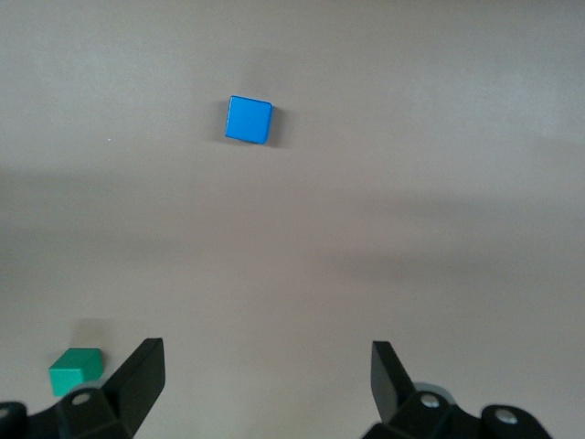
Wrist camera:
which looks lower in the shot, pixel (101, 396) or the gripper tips pixel (101, 396)
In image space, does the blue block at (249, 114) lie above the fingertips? yes
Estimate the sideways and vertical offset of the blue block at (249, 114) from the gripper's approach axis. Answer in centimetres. left: 4.1 cm and up: 15.5 cm
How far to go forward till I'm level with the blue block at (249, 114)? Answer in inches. 10.8 in
